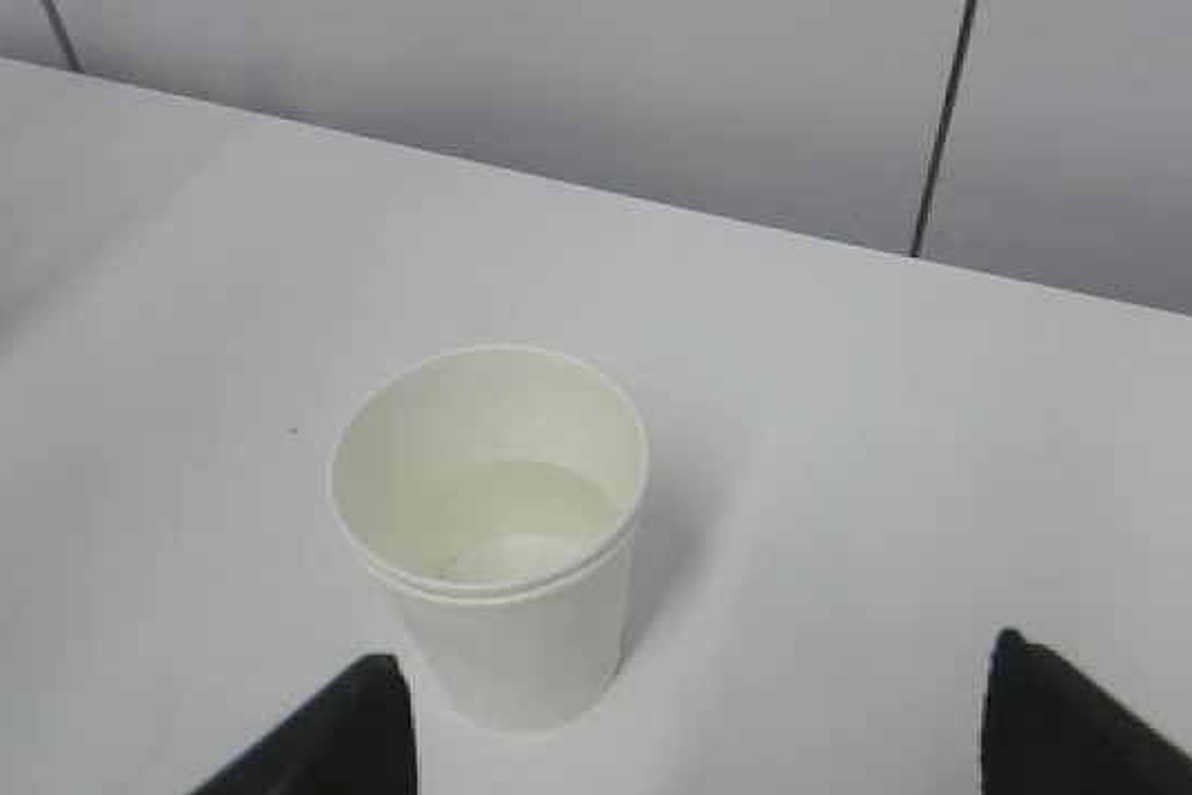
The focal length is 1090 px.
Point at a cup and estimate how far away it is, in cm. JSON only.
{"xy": [491, 467], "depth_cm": 30.2}
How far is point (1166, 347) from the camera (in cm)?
41.5
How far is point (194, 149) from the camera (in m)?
0.48
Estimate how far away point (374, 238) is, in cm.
44.3
